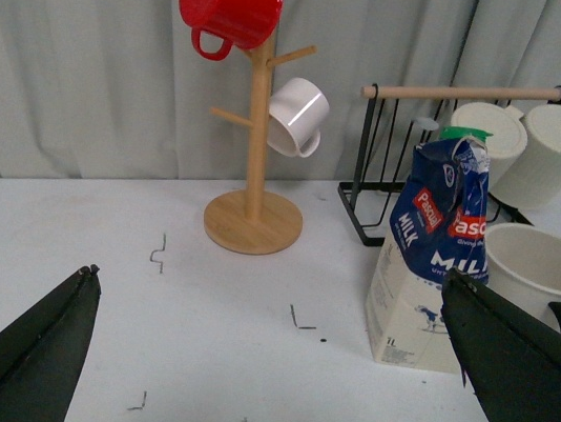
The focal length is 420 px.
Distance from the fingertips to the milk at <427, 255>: 23.8 cm.
